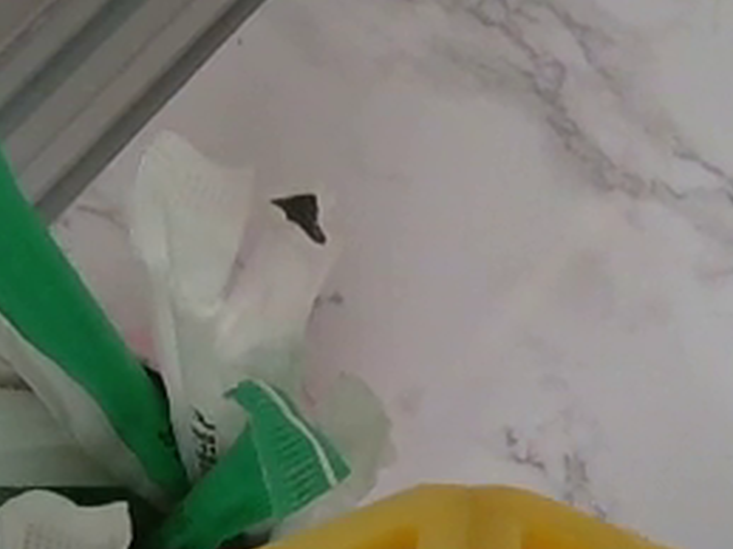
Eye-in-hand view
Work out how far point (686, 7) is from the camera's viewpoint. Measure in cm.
Roughly 34.4 centimeters
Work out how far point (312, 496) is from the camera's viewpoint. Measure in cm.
Roughly 12.5 centimeters
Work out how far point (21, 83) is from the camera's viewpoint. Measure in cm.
Roughly 37.1 centimeters
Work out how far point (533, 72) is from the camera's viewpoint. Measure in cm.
Roughly 34.1 centimeters
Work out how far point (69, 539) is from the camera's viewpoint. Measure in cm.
Roughly 12.3 centimeters
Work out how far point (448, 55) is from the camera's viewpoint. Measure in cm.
Roughly 34.1 centimeters
